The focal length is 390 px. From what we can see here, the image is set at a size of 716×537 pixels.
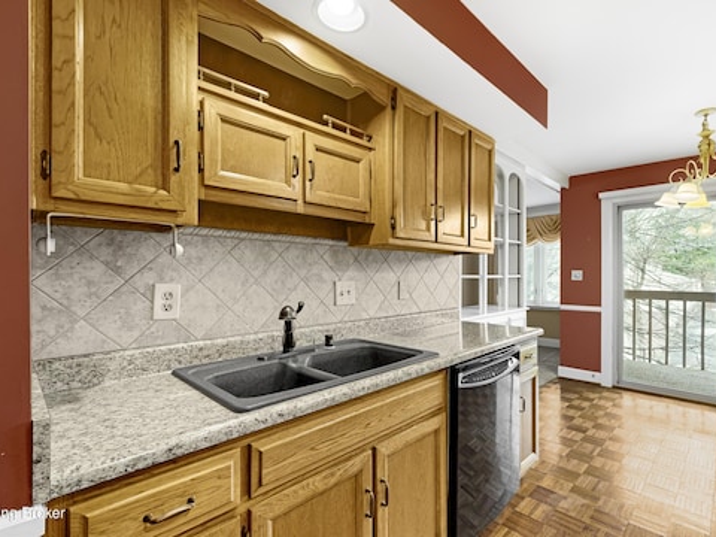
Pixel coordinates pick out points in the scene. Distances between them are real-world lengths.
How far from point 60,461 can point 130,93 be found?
89 cm

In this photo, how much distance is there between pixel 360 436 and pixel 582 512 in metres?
1.47

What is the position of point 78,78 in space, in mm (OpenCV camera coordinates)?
(-673, -465, 1031)

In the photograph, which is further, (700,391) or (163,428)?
(700,391)

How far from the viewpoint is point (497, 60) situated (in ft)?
6.03

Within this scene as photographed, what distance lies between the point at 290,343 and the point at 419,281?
1047 mm

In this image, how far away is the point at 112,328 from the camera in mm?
1333

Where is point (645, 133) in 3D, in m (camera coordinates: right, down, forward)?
(2.33, -1.09, 2.88)

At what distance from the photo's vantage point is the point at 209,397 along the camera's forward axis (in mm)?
1107

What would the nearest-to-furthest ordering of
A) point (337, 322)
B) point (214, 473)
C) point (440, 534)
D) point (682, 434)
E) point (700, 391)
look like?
1. point (214, 473)
2. point (440, 534)
3. point (337, 322)
4. point (682, 434)
5. point (700, 391)

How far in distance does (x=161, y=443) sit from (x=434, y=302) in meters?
1.90

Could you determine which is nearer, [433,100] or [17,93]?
[17,93]

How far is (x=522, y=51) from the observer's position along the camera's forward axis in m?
1.92

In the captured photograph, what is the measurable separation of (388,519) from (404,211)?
49.2 inches

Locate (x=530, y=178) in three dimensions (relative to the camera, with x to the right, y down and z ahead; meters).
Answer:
(1.85, -0.96, 3.94)

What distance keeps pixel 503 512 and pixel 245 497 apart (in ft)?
5.03

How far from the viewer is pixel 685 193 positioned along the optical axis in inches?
91.3

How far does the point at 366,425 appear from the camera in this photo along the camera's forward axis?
1.22m

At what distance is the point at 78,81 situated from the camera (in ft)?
3.38

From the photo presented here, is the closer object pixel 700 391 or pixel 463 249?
pixel 463 249

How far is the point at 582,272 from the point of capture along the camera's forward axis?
402 cm

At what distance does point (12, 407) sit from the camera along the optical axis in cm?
62

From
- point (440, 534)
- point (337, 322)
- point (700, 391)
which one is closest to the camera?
point (440, 534)
